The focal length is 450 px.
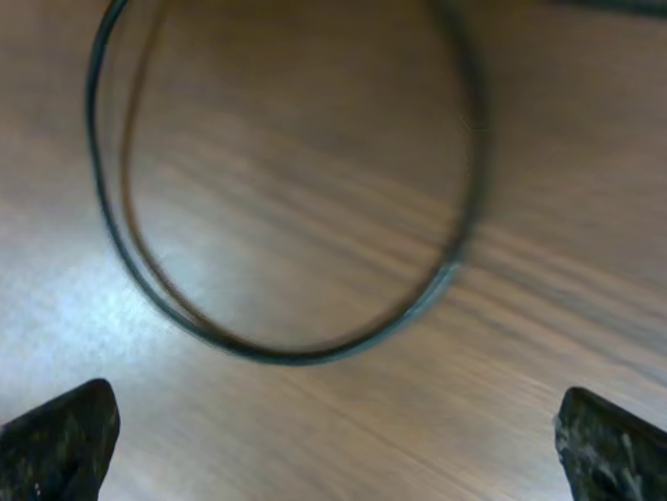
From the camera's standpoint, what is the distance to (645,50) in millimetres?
159

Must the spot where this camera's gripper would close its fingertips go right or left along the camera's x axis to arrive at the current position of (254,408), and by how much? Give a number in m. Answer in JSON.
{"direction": "left", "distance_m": 0.042}

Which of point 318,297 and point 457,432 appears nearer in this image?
point 457,432

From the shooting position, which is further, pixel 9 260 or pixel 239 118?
pixel 9 260

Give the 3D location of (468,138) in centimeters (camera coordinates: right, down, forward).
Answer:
(5.6, -4.6, 18.4)

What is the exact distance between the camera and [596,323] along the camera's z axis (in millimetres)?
169

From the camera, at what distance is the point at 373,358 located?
0.21 meters

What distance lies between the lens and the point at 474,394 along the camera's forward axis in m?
0.19

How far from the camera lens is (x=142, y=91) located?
0.824 ft

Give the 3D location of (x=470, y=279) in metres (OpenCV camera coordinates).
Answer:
(0.057, 0.012, 0.187)

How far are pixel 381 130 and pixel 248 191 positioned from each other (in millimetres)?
74

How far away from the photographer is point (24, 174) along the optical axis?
29.3cm

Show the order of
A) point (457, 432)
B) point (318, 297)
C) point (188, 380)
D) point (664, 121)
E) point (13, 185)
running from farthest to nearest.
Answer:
point (13, 185) > point (188, 380) > point (318, 297) > point (457, 432) > point (664, 121)

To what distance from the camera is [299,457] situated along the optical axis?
224 millimetres

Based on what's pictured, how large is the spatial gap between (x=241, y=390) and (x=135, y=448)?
0.292 ft

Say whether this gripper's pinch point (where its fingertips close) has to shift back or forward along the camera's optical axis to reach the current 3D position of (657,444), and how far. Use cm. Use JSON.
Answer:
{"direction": "back", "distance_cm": 2.6}

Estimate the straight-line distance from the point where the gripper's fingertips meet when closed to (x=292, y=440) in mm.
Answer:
145

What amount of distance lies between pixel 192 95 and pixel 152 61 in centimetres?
3.4

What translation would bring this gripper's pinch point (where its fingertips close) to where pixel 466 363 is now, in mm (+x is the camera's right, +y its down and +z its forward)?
(55, 13, 95)

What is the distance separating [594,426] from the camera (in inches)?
3.28

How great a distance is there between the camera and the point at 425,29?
189 millimetres

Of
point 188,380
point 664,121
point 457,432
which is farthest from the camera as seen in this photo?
point 188,380

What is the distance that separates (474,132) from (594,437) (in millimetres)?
130

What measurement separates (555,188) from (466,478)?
0.13m

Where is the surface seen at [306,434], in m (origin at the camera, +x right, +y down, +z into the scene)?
(-0.013, 0.091, 0.222)

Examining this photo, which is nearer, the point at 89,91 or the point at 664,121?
the point at 664,121

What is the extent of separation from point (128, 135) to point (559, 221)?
8.95 inches
